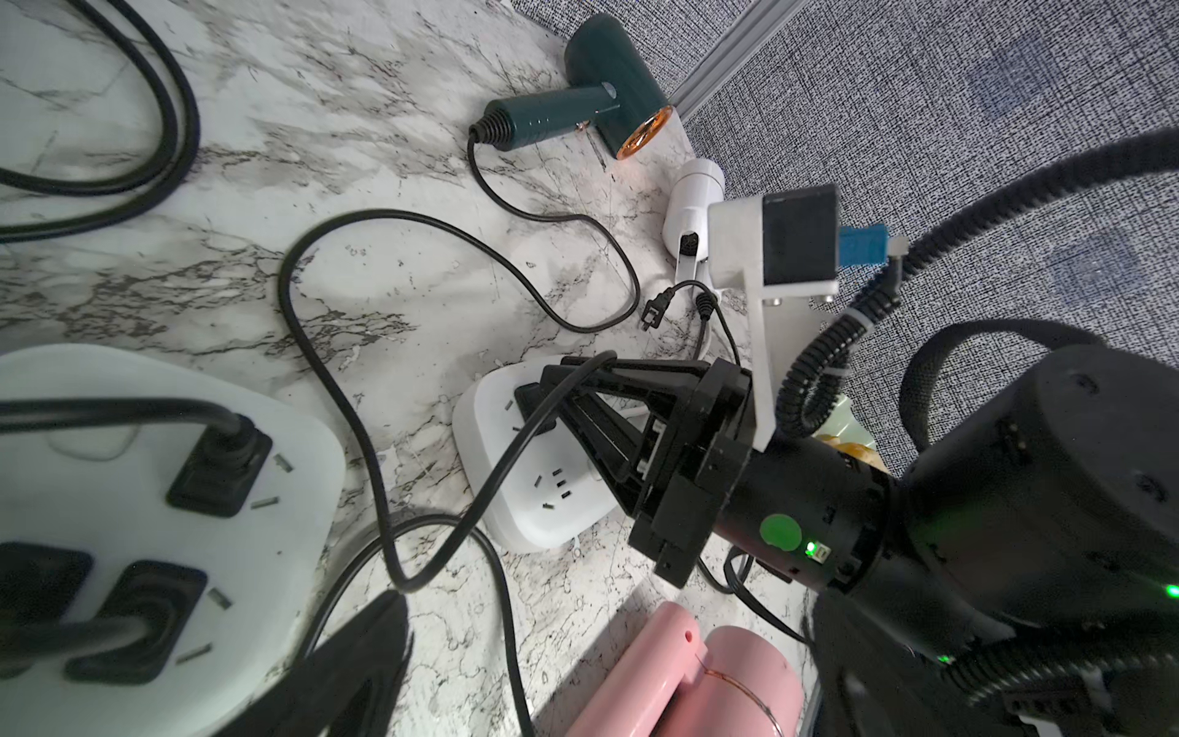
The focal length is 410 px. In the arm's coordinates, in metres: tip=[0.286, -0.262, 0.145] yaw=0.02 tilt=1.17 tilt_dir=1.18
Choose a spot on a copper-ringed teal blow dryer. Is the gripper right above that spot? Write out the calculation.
Copper-ringed teal blow dryer: pixel (616, 98)
Spot straight below the gripper: (393, 623)
Offset right in the image ≈ 0.089 m
Offset up in the image ≈ 0.426 m
Image right, in the arm's axes = (cos(yaw), sin(yaw)) = (cos(0.02), sin(0.02)) = (1.000, 0.020)
Image up, in the arm's axes = (-sin(yaw), cos(yaw)) = (-0.020, 1.000)
Move = offset right × image right + offset up × image up = 0.089 × (1.000, 0.020) + 0.426 × (-0.020, 1.000) = (0.080, 0.428) m
Goal = tip + move = (0.286, -0.262) + (0.080, 0.428) = (0.366, 0.166) m
Distance to move = √(0.080² + 0.428²) = 0.435 m
Lined up (within 0.02 m)? 0.435 ≥ 0.02, so no
